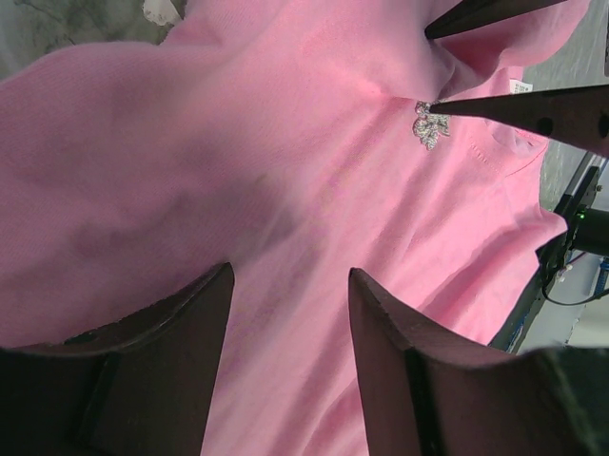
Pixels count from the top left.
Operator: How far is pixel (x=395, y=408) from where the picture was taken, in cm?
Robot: About 7.3 centimetres from the camera.
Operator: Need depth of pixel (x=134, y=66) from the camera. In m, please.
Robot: I'd say 0.107 metres.
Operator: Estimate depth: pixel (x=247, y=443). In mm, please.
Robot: Pixel (x=247, y=443) sits about 187 millimetres away.
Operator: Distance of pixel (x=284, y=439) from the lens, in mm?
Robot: Its depth is about 205 millimetres.
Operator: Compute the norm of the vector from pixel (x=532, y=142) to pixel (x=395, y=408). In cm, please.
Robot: Just about 32.1 centimetres.
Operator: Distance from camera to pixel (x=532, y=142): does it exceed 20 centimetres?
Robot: Yes.
